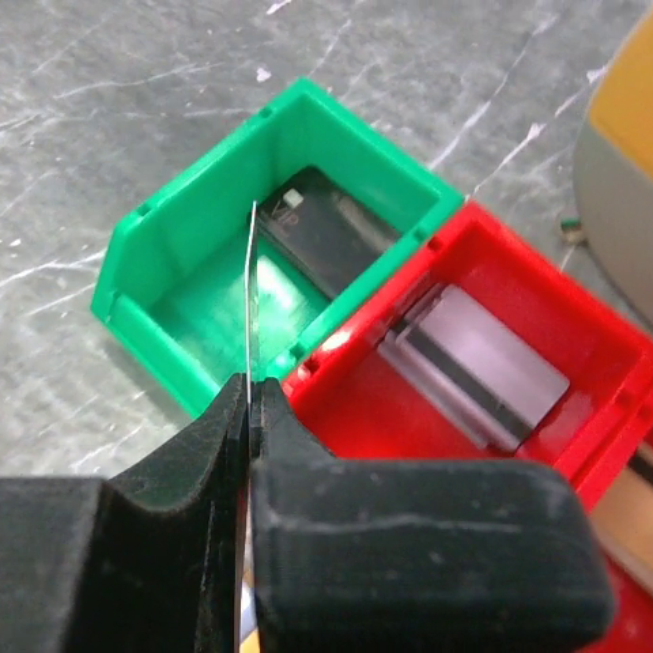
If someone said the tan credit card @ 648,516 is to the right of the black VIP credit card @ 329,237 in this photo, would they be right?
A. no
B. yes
B
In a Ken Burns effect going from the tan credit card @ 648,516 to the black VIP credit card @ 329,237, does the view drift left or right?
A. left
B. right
A
